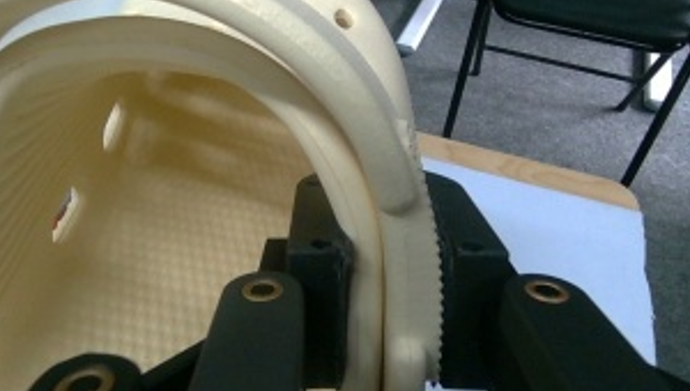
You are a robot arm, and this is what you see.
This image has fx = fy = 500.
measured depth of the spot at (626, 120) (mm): 1415
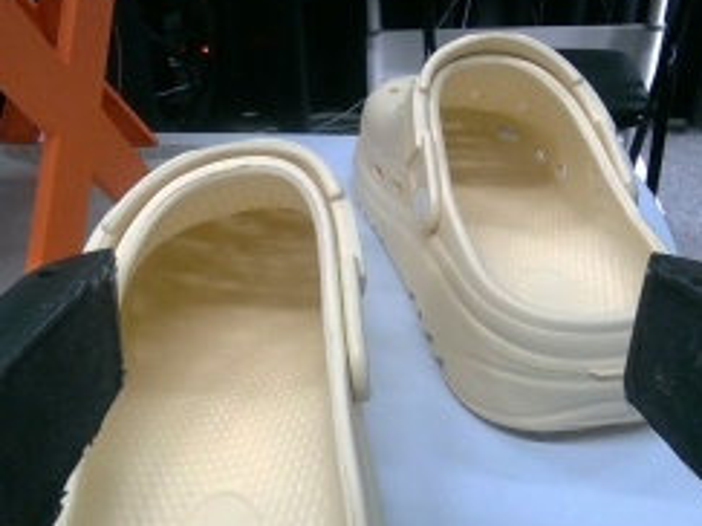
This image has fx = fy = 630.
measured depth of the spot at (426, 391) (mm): 251
